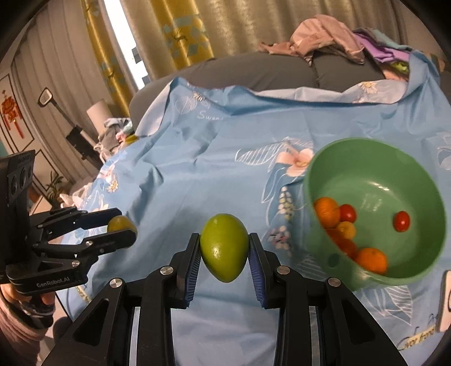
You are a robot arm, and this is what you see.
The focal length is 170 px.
If a robot asked for the leftmost of the small red tomato near (348, 214) and the green fruit near (224, 240) picked the small red tomato near (348, 214), did it make a mistake?
A. yes B. no
A. yes
Sorting the green fruit near (224, 240) and the small red tomato near (348, 214) by pixel x in descending order, which comes first, the green fruit near (224, 240) or the small red tomato near (348, 214)?
A. the small red tomato B. the green fruit
A. the small red tomato
If the camera's view of one object were obstructed by the other after lining them up, which would be getting obstructed, the small red tomato near (348, 214) or the green fruit near (224, 240)?
A. the small red tomato B. the green fruit
A. the small red tomato
Within the frame, could more equal-width items be lined up side by side to the left of the green bowl near (368, 174) than to its right?
A. no B. yes
B. yes
Pushing the green bowl near (368, 174) rightward: does that bring it nearer the image centre?
A. yes B. no
B. no
Leaving out the nearer of the small red tomato near (348, 214) and the green fruit near (224, 240) to the camera, is the green fruit near (224, 240) the one left?
A. no B. yes
A. no
